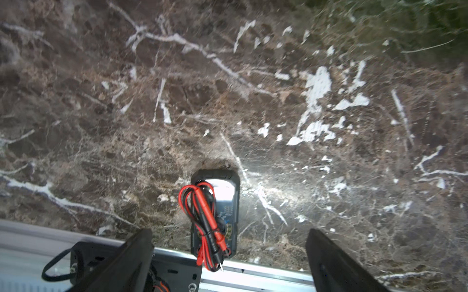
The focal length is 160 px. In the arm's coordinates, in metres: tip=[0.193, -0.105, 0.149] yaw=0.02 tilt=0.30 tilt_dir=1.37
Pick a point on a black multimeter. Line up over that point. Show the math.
Black multimeter: at (225, 180)
Spot straight below the gripper: (222, 164)
Gap right in the picture ≈ 0.003 m
Gap up in the picture ≈ -0.012 m
Picture right, in the arm's axes = (cos(yaw), sin(yaw)) = (cos(0.02), sin(0.02)) = (1.000, 0.020)
Picture up, in the arm's axes = (-sin(yaw), cos(yaw)) = (-0.020, 1.000)
Move = gap right × picture right + gap up × picture up = 0.003 × (1.000, 0.020) + (-0.012) × (-0.020, 1.000) = (0.003, -0.012) m
New position = tip + move = (0.193, -0.105) + (0.003, -0.012) = (0.196, -0.117) m
Distance to move = √(0.003² + (-0.012)²) = 0.012 m
Lined up before the move (within 0.02 m)? 0.012 < 0.02, so yes
